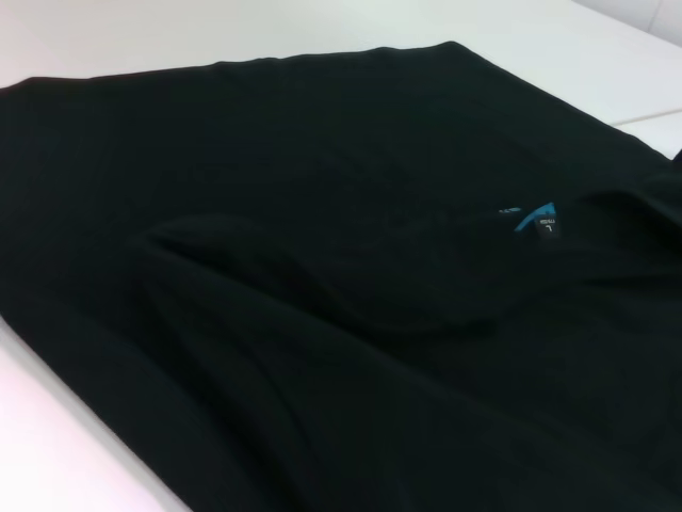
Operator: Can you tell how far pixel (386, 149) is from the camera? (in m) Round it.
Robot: Around 0.46 m.
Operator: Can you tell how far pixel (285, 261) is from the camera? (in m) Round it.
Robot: Around 0.33 m.
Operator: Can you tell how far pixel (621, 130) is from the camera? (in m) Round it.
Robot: Around 0.57 m.
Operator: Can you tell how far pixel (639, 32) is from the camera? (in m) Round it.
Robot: Around 0.86 m.
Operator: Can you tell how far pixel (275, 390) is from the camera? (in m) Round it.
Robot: Around 0.26 m.
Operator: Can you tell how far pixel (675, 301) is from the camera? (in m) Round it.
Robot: Around 0.37 m.
